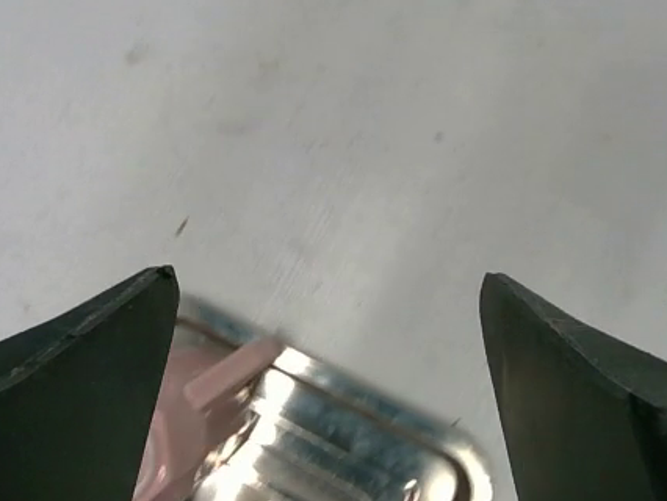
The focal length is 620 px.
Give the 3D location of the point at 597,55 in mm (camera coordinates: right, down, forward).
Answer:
(175, -129, 395)

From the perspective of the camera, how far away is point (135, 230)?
1.403 feet

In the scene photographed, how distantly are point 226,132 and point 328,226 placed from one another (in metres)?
0.096

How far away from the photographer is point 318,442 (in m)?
0.408

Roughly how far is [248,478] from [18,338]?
1.109 ft

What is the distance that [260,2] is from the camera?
0.423m

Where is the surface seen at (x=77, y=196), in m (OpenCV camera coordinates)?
(-0.180, -0.038, 0.433)

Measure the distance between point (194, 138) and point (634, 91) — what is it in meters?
0.296

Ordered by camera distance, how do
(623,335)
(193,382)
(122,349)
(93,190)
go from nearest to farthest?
(122,349) < (193,382) < (623,335) < (93,190)

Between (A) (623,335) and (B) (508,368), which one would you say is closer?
(B) (508,368)

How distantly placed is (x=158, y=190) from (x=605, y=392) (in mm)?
386

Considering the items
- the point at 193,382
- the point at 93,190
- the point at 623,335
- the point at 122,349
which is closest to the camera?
the point at 122,349

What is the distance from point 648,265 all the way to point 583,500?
0.346 metres

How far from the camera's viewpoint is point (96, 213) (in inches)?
16.98

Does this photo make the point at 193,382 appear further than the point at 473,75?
No

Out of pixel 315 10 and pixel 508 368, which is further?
pixel 315 10

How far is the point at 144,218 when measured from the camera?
16.81 inches

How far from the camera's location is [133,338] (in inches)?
4.93

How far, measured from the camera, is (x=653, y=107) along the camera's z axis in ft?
1.279

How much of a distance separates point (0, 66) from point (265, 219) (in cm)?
22.9

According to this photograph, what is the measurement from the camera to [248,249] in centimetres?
41.8

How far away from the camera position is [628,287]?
1.275 feet

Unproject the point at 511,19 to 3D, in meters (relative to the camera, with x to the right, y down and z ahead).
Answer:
(0.119, -0.155, 0.402)
